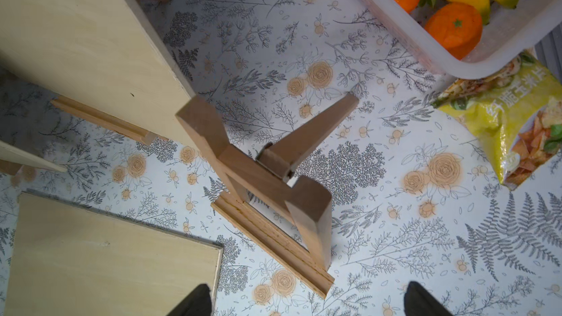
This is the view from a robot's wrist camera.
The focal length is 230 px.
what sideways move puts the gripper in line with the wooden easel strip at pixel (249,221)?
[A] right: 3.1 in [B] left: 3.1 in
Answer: [B] left: 3.1 in
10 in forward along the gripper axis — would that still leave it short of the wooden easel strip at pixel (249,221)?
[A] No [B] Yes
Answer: [A] No
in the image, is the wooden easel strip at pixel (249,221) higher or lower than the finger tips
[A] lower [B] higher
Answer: [B] higher
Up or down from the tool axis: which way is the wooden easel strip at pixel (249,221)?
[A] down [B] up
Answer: [A] down
